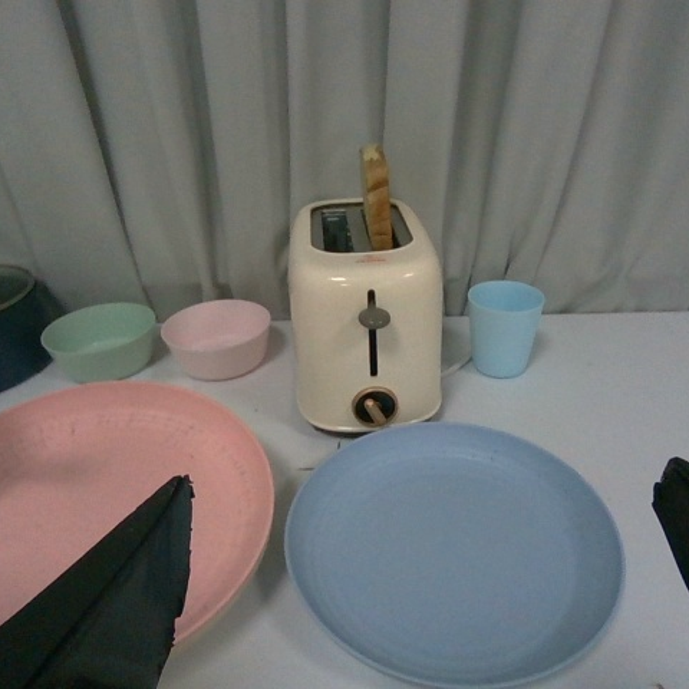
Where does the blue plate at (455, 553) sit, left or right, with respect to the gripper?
Right for the blue plate at (455, 553).

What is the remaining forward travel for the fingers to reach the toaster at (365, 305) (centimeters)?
Estimated 33.6 cm.

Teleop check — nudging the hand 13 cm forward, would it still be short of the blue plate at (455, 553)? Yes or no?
yes

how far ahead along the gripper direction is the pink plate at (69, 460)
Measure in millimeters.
Roughly 279 mm.

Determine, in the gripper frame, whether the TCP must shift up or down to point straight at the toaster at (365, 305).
In gripper coordinates, the vertical direction toward the toaster at (365, 305) is down.

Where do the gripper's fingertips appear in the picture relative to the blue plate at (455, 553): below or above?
In the picture, the gripper's fingertips are above the blue plate at (455, 553).

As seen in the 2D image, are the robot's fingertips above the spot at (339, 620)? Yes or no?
Yes.

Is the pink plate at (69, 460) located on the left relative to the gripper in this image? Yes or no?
yes

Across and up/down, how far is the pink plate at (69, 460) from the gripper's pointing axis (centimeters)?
You'd move 24.1 cm to the left and 23.8 cm down.

